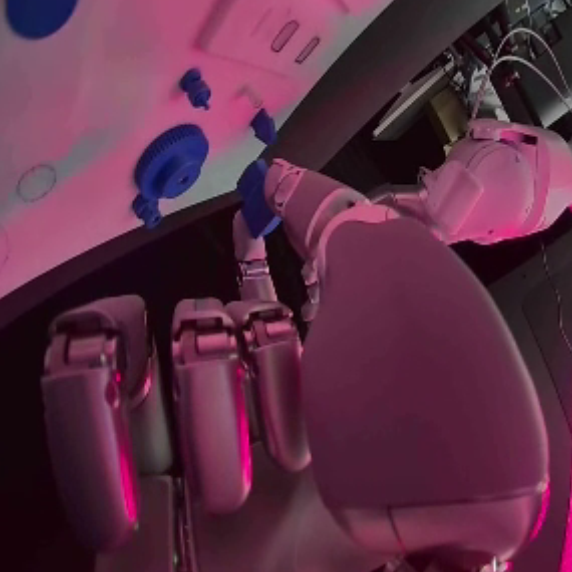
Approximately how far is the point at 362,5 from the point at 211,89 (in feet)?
0.430

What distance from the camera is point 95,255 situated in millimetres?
239

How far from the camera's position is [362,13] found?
175 mm

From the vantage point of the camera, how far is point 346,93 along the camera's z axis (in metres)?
0.347

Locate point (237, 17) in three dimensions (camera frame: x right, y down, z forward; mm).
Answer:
(-29, -113, 116)

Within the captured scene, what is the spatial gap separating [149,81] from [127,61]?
0.022m

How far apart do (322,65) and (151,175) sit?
17.1 centimetres

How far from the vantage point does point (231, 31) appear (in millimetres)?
122

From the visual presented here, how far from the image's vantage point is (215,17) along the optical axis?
4.41 inches

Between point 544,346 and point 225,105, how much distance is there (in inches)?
95.10

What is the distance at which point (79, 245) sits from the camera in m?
0.190

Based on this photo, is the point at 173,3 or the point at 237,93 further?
the point at 237,93

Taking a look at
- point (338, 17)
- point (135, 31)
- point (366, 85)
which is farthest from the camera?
point (366, 85)

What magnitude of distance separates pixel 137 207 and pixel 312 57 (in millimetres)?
175

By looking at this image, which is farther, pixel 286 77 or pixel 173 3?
pixel 286 77

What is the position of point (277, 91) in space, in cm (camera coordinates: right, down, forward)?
(-1.0, -14.1, 22.2)

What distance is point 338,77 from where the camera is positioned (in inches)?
11.37

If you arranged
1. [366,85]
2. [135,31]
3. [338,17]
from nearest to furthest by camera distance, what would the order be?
1. [135,31]
2. [338,17]
3. [366,85]

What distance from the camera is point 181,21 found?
103 millimetres

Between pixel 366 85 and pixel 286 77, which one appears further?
pixel 366 85

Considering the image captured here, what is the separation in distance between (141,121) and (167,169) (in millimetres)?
41

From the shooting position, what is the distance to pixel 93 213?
174mm

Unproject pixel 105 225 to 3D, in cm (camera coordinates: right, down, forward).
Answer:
(-15.2, -3.8, 19.9)
